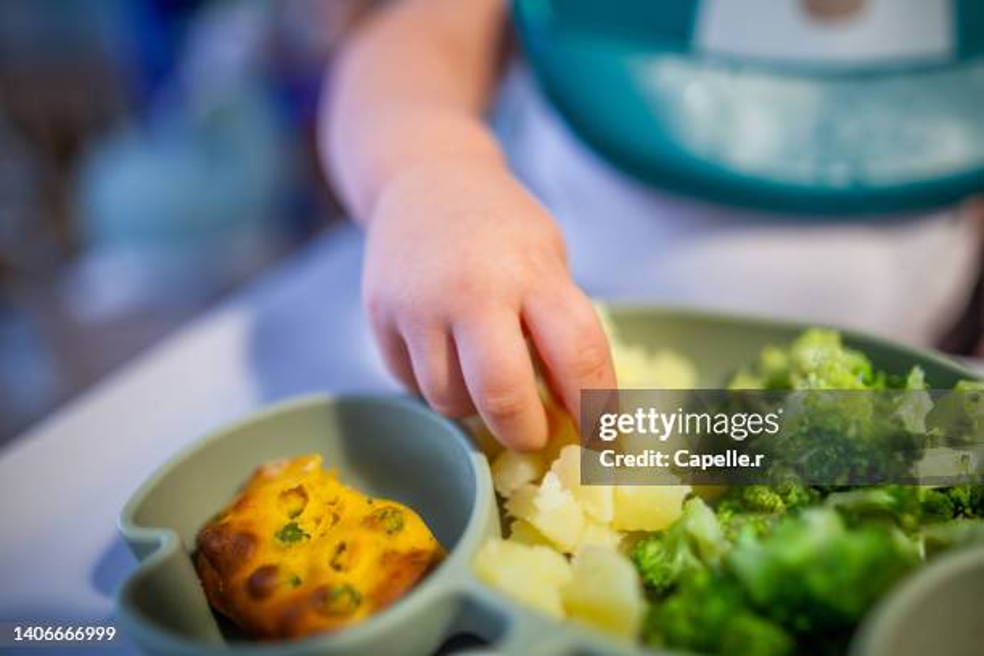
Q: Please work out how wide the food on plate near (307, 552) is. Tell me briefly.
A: Close to 6 cm.
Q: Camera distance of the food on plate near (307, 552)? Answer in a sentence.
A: That's 31 cm.
